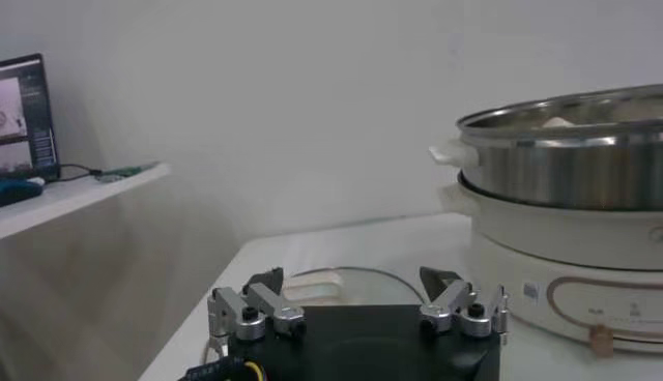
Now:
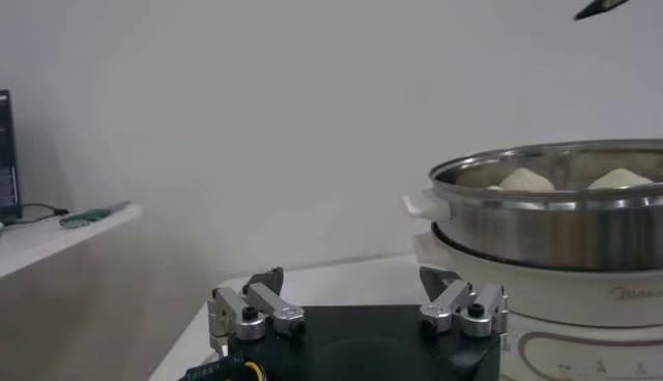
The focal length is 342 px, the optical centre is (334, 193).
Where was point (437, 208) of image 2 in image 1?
[465, 154]
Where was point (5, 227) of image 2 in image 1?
[46, 184]
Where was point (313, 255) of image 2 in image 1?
[336, 215]
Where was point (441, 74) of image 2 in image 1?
[471, 25]
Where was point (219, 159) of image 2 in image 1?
[242, 120]
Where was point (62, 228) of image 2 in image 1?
[96, 182]
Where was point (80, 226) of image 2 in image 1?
[112, 181]
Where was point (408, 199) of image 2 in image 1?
[434, 149]
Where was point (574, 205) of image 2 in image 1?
[612, 140]
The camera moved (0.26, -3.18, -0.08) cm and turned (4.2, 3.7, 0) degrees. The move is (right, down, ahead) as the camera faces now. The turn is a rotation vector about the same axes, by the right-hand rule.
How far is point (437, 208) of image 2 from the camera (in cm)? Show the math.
Same point in image 1: (465, 154)
Lens distortion: small
Without the rotation = (465, 154) rotated by (-4.2, -3.7, 0) degrees = (440, 180)
Disparity in y = 180 − 208 = -28 px
Pixels from centre = 180 − 193 = -13 px
Depth = (focal length × move down − pixels from centre × move ahead) ÷ disparity = (342 × (-3.18) − (-13) × (-0.08)) ÷ (-28) = (-1087.56 − 1.04) ÷ (-28) = -1088.6 ÷ (-28) = 38.9 cm
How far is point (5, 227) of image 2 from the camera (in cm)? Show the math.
Same point in image 1: (46, 184)
Lens distortion: small
Without the rotation = (46, 184) rotated by (-4.2, -3.7, 0) degrees = (6, 209)
Disparity in y = 209 − 227 = -18 px
Pixels from centre = 209 − 193 = 16 px
Depth = (focal length × move down − pixels from centre × move ahead) ÷ disparity = (342 × (-3.18) − 16 × (-0.08)) ÷ (-18) = (-1087.56 − (-1.28)) ÷ (-18) = -1086.28 ÷ (-18) = 60.3 cm
